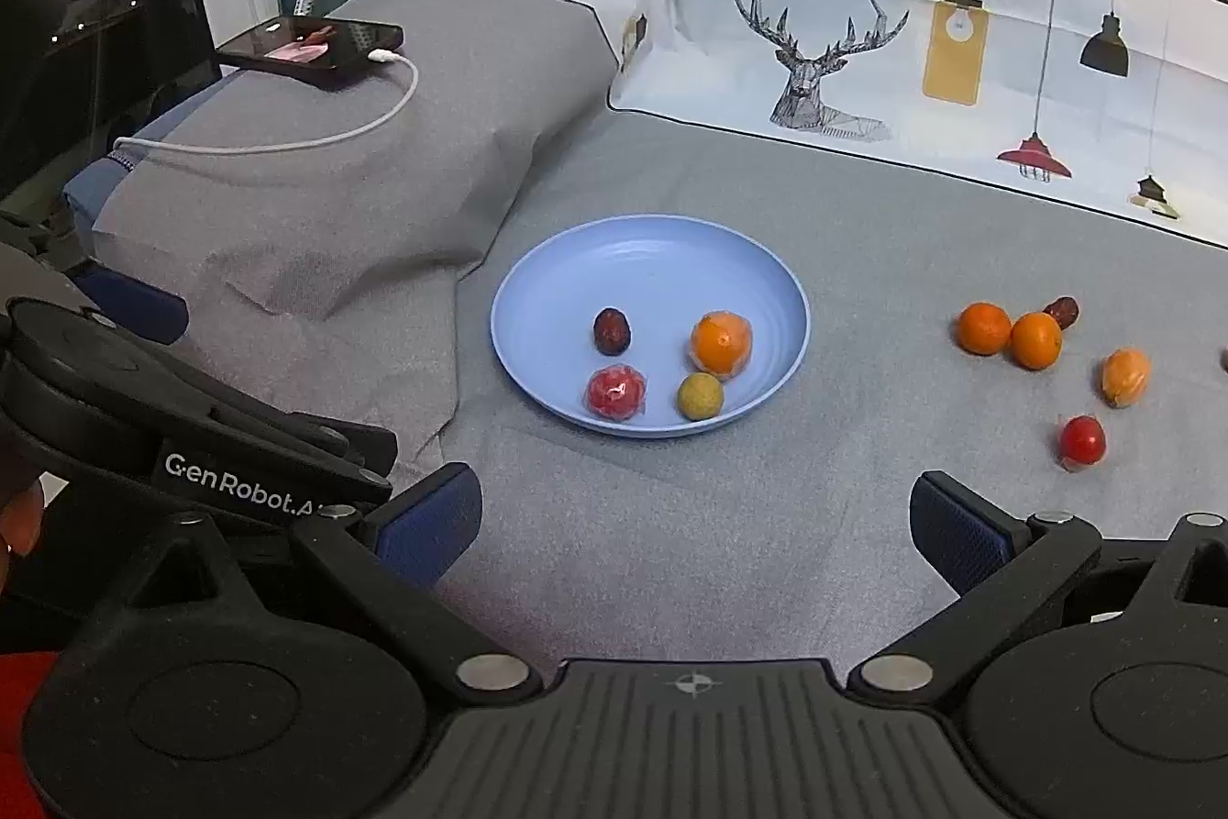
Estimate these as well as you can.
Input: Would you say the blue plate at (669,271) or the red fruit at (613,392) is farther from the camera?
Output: the blue plate
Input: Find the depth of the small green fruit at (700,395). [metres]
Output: 0.373 metres
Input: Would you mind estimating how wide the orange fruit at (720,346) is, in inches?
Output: 1.4 inches
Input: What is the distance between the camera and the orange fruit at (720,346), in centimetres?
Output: 38.9 centimetres
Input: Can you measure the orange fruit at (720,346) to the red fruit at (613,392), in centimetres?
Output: 6.7 centimetres
